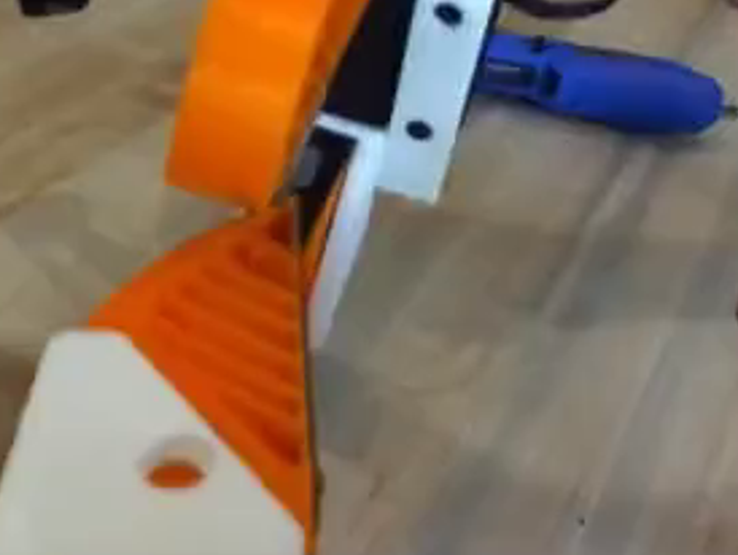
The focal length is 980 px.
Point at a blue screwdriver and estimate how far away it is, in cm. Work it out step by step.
Pixel: (642, 95)
Opposite edges: (607, 124), (620, 52)
Span in the image = √((620 − 607)² + (124 − 52)²) = 73 px
Physical span ≈ 4.5 cm
Depth = focal length × physical span / span in the image = 980 × 4.5 / 73 = 60.4 cm
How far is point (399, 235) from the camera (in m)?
0.499
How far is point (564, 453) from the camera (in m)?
0.394
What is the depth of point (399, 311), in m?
0.451
